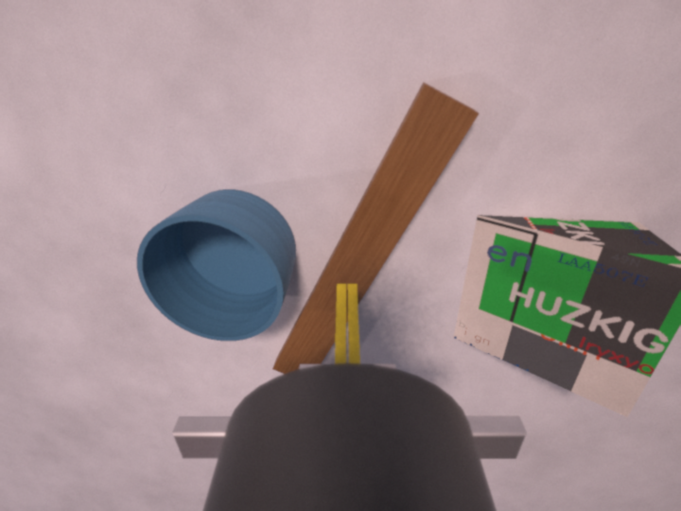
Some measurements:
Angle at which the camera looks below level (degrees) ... 59
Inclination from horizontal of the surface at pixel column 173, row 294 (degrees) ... 87
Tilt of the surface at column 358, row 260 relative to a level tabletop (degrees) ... 0
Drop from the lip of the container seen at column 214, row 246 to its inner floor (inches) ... 1.3
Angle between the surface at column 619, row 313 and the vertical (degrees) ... 58
